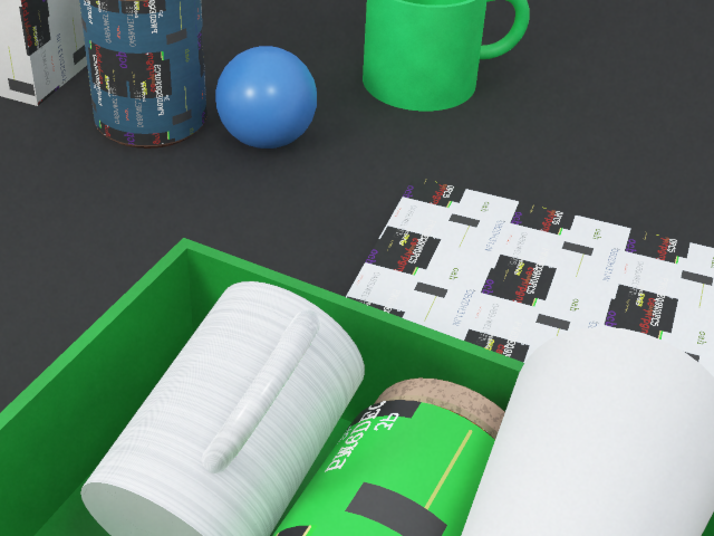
1. From the camera's point of view, is the ball at (266,97) or the spot at pixel (247,532) farther away?
ball at (266,97)
2. Compare the spot at pixel (640,31) with the jar at (402,466): which one is closer to the camera?
jar at (402,466)
3. Which is nearest the camera out of the mug at (195,399) and the spot at pixel (2,79)?
mug at (195,399)
4. How much distance separates the camera from the spot at pixel (3,47) (m)? Just the number.
0.733
5. What's the distance between the jar at (402,466) and the ball at (266,97) (m)? Just the number.
0.329
